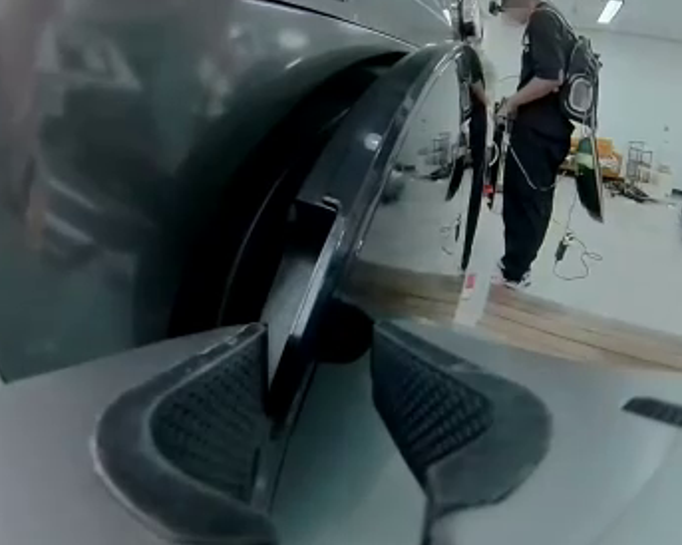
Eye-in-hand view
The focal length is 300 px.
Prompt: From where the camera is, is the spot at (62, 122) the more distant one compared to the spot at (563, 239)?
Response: No

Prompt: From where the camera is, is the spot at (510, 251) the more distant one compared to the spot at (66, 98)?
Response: Yes

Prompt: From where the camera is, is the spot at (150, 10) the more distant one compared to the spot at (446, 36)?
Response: No

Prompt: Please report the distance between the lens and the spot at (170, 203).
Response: Approximately 10.9 cm

